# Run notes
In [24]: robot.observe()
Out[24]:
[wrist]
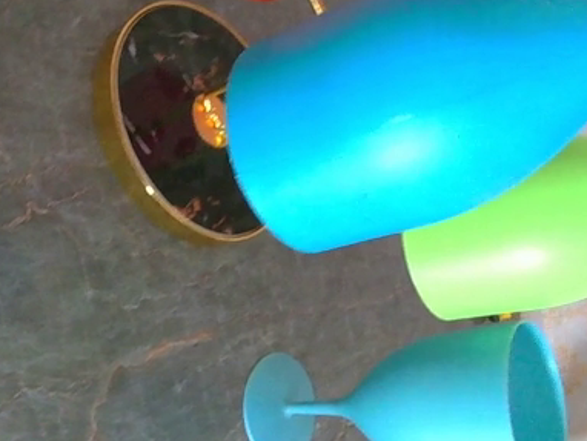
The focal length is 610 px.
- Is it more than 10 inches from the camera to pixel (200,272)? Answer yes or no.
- Yes
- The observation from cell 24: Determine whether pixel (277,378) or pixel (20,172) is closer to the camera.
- Pixel (20,172), it seems.
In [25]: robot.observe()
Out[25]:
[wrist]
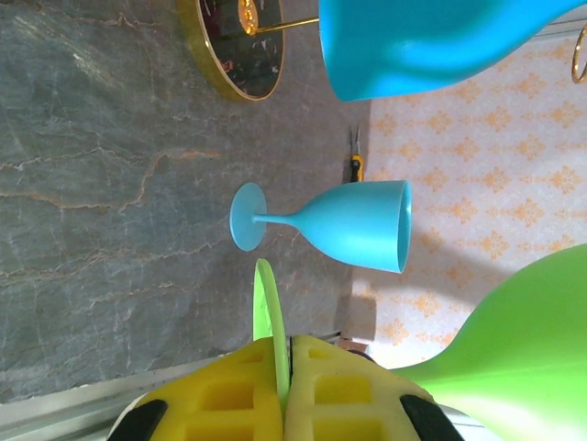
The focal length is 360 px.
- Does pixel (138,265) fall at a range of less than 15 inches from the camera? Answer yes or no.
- Yes
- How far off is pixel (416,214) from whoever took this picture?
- Around 33.1 inches.
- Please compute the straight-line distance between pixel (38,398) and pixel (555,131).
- Roughly 37.2 inches.
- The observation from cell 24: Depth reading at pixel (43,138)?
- Somewhere near 12.1 inches.
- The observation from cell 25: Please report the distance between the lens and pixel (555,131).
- Pixel (555,131) sits about 29.8 inches away.
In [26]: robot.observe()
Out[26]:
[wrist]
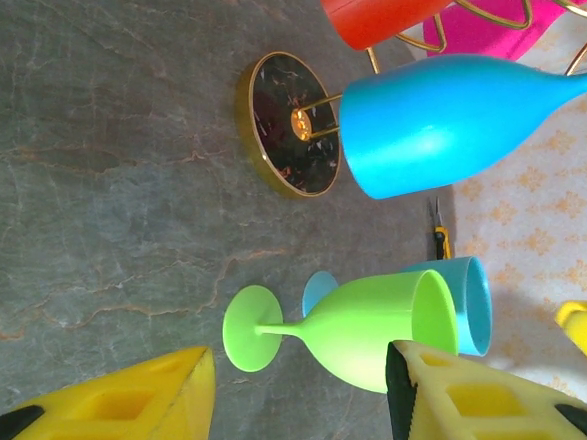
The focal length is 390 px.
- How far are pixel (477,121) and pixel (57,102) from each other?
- Around 9.8 inches, point to point.
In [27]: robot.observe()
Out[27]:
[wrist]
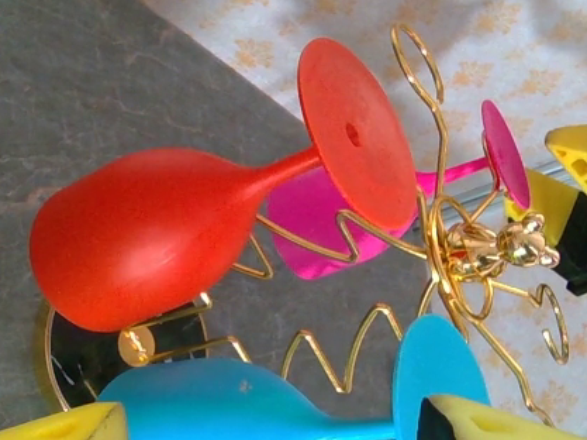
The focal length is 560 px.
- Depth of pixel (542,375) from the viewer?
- Roughly 32.4 inches.
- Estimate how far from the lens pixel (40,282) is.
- That's 10.2 inches.
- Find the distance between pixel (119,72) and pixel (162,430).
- They're about 16.0 inches apart.
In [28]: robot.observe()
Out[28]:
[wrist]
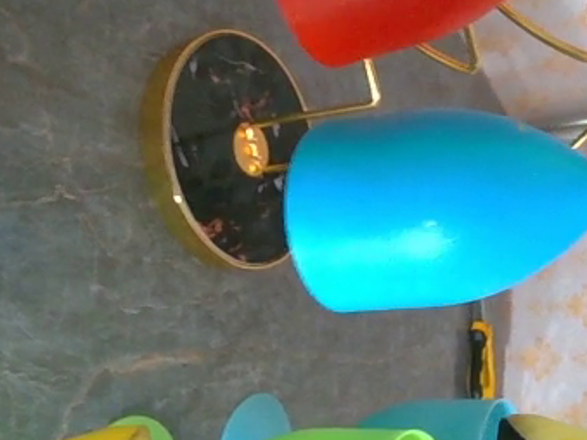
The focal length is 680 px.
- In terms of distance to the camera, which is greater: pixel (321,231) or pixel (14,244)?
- It's pixel (14,244).
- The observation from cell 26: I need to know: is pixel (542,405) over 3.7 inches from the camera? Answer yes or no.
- No
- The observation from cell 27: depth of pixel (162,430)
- About 9.2 inches.
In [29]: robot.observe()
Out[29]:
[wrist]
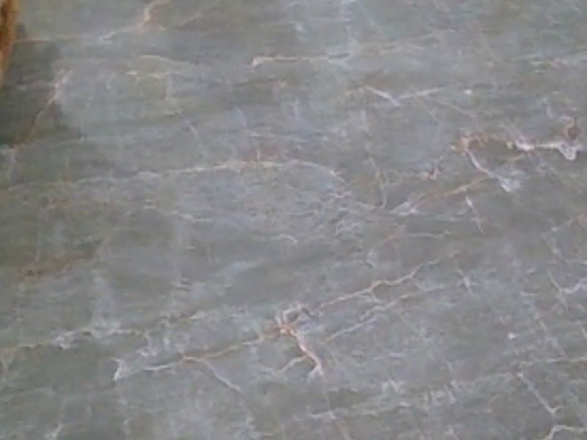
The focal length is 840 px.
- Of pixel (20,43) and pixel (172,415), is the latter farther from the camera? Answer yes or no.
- No
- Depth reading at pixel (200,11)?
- 12.6 inches from the camera.
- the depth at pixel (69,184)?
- It's roughly 10.0 inches from the lens.
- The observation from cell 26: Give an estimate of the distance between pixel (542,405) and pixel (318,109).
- Straight line: 16.5 inches.
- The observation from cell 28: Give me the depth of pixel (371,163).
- Looks like 9.8 inches.
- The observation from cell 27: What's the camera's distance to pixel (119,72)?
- Pixel (119,72) sits about 21.4 inches away.
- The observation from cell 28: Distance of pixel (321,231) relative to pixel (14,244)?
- roughly 6.2 inches
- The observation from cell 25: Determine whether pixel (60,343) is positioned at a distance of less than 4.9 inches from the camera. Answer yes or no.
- No
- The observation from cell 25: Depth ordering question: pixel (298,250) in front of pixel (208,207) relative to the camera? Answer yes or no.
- No
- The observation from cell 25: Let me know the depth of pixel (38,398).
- Maybe 8.2 inches.
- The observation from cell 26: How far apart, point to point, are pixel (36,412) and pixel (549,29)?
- About 36.8 inches apart.
